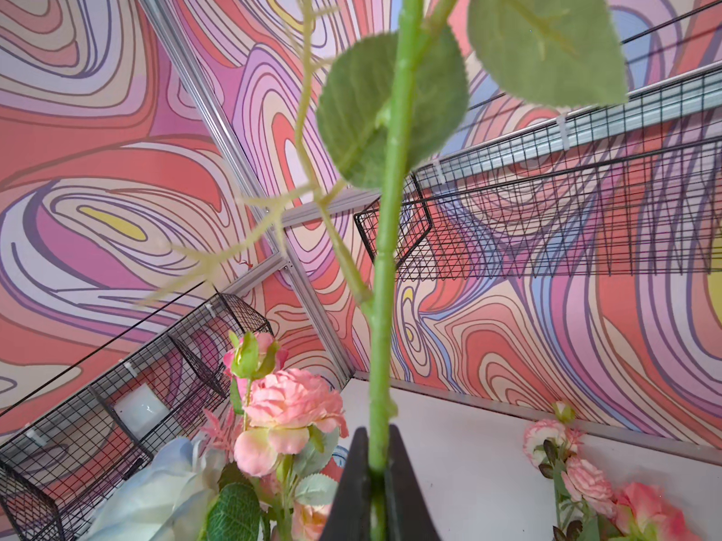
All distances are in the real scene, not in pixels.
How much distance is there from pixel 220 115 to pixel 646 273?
80.5 cm

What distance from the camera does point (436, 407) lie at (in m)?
0.655

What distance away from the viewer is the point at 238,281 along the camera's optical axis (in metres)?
0.695

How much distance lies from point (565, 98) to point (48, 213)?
69.3 centimetres

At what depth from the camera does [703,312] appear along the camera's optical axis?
1.161 feet

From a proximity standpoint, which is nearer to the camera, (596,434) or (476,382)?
(596,434)

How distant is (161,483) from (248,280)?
1.843 ft

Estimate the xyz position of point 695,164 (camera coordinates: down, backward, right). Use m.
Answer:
(-0.103, -0.301, 0.347)

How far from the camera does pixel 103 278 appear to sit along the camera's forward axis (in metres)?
0.540

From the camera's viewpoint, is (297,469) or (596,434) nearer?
(297,469)

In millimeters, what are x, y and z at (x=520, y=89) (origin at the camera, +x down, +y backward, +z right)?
(-43, -75, 40)

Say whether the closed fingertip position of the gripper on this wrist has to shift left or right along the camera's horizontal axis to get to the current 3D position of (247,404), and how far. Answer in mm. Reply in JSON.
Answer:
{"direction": "left", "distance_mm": 77}

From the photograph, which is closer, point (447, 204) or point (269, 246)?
point (447, 204)

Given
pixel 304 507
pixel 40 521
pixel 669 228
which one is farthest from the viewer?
pixel 40 521

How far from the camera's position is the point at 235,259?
0.706 m

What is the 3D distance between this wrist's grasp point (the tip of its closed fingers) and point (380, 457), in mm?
20

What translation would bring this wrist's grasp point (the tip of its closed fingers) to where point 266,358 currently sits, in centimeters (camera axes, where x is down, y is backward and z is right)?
(0.8, -12.2, -6.9)

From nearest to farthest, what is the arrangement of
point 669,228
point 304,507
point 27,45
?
point 304,507
point 669,228
point 27,45

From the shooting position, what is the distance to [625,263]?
380mm

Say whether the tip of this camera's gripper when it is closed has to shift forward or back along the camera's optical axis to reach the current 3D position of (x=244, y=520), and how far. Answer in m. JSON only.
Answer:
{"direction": "forward", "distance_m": 0.088}

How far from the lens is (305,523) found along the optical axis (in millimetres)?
191

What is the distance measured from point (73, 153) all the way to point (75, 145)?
0.013m

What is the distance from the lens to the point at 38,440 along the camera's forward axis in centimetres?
45.8

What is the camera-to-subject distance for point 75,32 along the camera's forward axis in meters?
0.534

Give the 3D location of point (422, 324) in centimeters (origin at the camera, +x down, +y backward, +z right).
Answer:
(11.2, -65.8, 13.4)

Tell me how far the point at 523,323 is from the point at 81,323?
73.9 cm

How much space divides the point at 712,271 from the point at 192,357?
793mm
